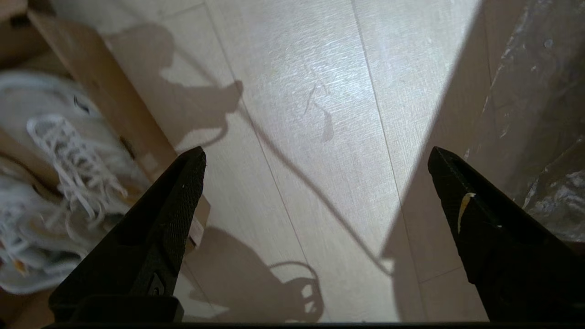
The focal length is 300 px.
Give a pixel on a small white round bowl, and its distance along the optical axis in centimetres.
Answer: I can't spot any small white round bowl.
Where in the image do you see any shoes, and how far from the camera (in centimetres)?
Answer: (59, 160), 36 cm
